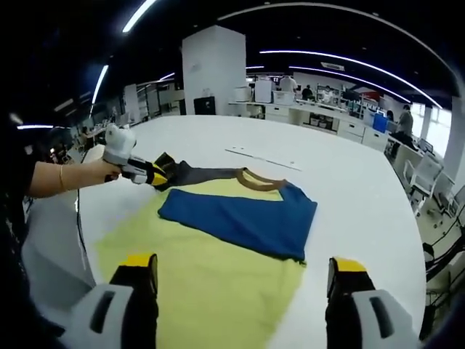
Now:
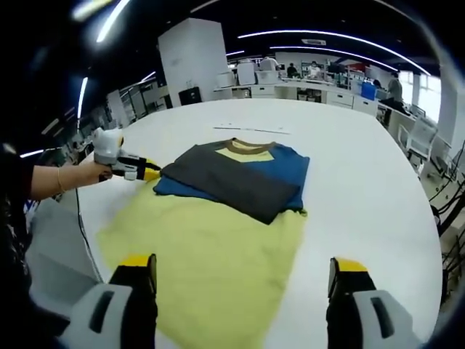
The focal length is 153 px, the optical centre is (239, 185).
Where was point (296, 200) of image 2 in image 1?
[299, 250]
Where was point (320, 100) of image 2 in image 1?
[331, 127]
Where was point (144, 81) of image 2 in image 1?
[162, 81]
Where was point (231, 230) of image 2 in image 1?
[233, 272]
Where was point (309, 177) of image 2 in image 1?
[315, 225]
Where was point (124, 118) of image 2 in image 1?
[137, 114]
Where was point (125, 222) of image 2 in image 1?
[126, 239]
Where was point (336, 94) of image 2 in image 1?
[348, 124]
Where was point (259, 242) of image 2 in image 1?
[259, 287]
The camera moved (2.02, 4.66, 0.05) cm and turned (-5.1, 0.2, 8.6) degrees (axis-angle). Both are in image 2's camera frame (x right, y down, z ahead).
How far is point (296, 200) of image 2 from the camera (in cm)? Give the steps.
Match in image 1: (299, 250)
Lens distortion: too large to triangulate
Estimated depth: about 22.9 cm
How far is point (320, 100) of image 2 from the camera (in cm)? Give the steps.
Match in image 1: (331, 127)
Lens distortion: too large to triangulate
Estimated depth: about 368.1 cm
